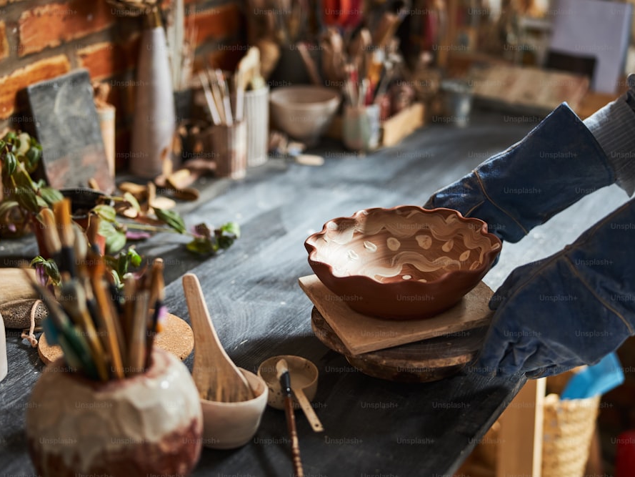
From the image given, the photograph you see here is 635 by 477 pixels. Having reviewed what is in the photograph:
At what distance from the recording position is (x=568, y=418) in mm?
1921

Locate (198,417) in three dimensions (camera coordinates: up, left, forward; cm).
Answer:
(-19, 13, 86)

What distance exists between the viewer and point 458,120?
2311 mm

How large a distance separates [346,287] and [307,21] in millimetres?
1367

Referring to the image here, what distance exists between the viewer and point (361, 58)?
2109mm

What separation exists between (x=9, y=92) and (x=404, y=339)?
96 cm

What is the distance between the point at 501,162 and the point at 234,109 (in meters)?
0.85

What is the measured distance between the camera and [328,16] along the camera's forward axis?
87.1 inches

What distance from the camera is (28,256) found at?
4.79 ft

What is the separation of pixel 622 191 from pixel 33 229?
4.19 feet

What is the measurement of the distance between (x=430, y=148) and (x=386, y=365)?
1.17 m

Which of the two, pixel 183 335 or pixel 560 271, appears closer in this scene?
pixel 560 271

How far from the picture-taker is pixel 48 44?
1601mm

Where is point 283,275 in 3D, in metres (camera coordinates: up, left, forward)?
(-0.07, 0.06, 1.43)

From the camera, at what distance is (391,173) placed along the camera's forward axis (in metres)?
1.96

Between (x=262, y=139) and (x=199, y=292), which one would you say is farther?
(x=262, y=139)

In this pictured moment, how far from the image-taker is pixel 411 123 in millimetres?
2269

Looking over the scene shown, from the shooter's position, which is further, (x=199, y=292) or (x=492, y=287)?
(x=492, y=287)

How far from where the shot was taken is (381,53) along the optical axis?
2121mm

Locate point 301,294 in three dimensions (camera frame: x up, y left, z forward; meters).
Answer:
(-0.10, 0.03, 1.36)

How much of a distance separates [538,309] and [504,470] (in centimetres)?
78

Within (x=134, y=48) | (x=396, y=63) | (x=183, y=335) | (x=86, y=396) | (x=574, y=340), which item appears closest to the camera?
(x=86, y=396)

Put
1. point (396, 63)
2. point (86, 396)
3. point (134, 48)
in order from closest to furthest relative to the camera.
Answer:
point (86, 396), point (134, 48), point (396, 63)
